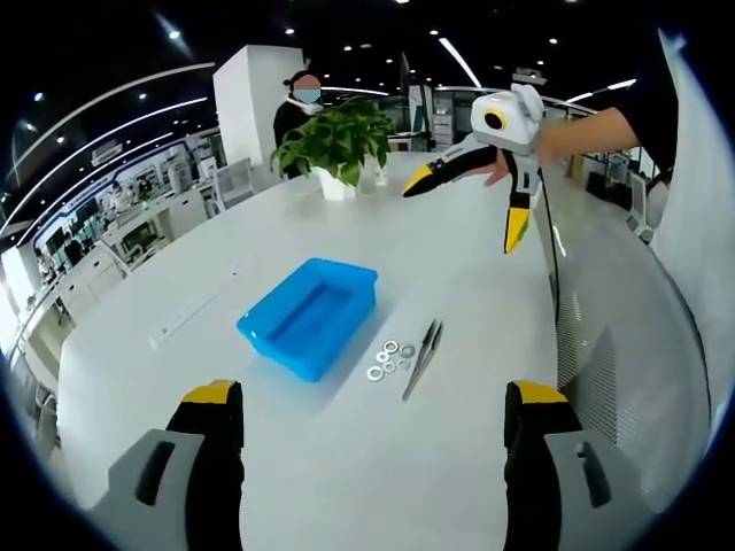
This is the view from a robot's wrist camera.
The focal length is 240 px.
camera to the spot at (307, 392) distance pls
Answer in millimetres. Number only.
243
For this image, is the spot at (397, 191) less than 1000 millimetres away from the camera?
yes
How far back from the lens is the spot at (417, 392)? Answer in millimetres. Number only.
233
